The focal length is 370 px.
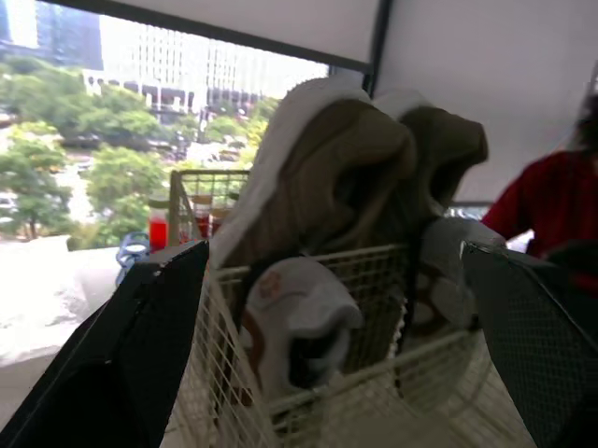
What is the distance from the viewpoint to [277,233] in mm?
258

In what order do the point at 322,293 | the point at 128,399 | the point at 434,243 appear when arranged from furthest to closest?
the point at 434,243 > the point at 322,293 > the point at 128,399

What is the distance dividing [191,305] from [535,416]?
7.5 cm

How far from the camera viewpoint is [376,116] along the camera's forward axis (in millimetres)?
252

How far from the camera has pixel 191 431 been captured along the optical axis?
0.940ft

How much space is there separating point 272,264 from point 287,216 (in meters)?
0.040

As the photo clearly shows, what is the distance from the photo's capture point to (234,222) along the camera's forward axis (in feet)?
0.860

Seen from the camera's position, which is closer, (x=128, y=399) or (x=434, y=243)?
(x=128, y=399)

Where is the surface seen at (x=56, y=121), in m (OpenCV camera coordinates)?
(-0.505, -0.210, 0.753)

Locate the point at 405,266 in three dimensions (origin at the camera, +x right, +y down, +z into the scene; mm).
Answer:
(89, 37, 315)

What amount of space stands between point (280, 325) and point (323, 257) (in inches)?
3.09

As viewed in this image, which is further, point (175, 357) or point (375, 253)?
point (375, 253)

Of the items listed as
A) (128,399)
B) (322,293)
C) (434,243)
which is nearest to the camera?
(128,399)

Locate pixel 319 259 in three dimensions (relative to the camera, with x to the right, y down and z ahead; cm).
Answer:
(1.3, 2.7, 27.0)

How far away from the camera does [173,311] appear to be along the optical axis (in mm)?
76

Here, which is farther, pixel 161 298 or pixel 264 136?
pixel 264 136

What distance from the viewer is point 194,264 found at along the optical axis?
3.60 inches

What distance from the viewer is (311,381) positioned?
0.691ft

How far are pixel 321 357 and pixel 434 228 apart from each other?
14.7 cm

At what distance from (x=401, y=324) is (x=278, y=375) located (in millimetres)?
159

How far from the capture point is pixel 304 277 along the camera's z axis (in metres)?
0.215

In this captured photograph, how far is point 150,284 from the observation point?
2.72 inches

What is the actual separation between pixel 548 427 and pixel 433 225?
24.2 cm
